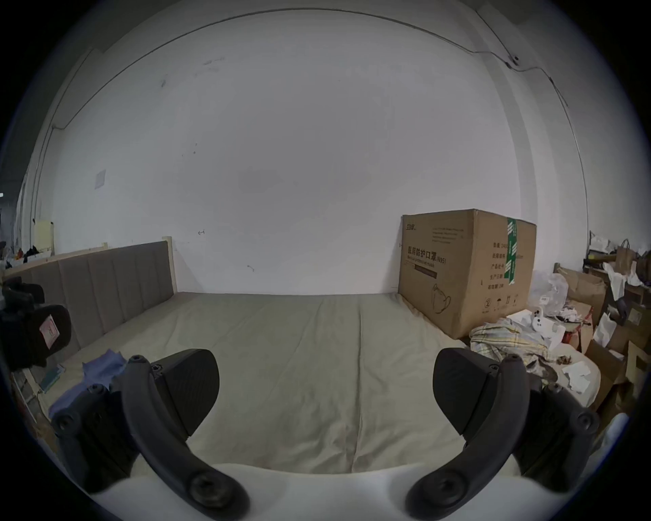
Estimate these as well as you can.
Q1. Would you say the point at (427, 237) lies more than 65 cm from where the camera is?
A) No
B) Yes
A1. B

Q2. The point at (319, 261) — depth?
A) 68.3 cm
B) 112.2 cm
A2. B

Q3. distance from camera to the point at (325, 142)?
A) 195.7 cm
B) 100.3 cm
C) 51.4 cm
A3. B

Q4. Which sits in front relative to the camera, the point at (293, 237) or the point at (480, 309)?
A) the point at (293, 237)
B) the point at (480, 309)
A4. B

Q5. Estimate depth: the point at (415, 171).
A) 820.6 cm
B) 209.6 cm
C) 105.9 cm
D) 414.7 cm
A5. C

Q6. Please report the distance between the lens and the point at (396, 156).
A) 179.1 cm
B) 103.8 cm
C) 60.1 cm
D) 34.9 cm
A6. B

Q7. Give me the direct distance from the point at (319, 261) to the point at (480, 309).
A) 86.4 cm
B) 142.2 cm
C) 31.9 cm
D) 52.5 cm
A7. A

